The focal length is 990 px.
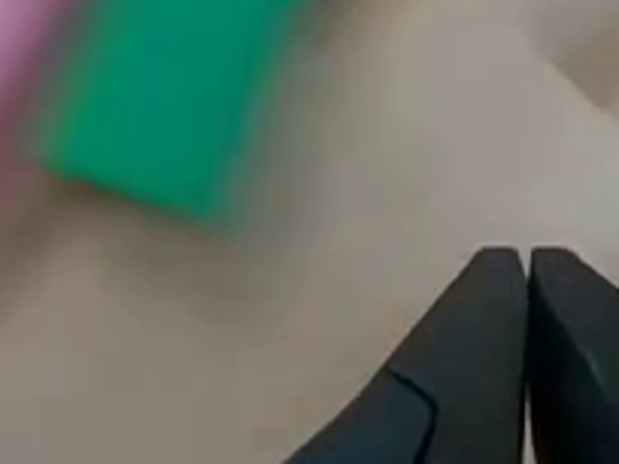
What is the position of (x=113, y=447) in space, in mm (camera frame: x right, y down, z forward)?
(-30, 33, 162)

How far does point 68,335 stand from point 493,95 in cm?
7.8

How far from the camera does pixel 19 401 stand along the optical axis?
16.6 cm

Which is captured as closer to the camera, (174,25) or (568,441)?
(568,441)

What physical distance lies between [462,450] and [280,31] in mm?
99

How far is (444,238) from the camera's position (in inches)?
6.18

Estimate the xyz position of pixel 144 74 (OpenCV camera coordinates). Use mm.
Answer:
(-25, -24, 153)

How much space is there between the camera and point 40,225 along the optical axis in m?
0.17

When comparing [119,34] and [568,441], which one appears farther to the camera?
[119,34]

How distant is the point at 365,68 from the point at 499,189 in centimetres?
3.0

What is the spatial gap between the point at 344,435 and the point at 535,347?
0.03 meters

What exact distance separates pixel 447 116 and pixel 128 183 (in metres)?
0.05

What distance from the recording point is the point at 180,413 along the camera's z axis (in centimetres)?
16.1

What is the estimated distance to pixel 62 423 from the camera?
164 millimetres

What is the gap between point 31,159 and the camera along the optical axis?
17.0 centimetres

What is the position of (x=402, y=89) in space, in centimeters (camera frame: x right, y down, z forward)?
(1.6, -2.4, 16.1)

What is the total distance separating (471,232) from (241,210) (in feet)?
0.12

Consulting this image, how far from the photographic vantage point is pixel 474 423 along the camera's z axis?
0.07 meters

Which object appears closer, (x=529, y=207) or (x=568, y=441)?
(x=568, y=441)

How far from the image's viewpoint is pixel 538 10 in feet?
0.52

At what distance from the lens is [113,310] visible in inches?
6.49
